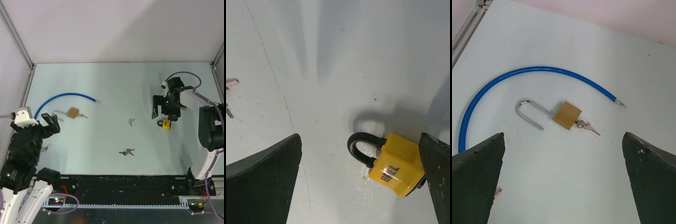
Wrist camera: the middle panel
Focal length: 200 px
The straight-line distance between the gripper tips and the yellow padlock at (x=397, y=164) is 1.3 in.
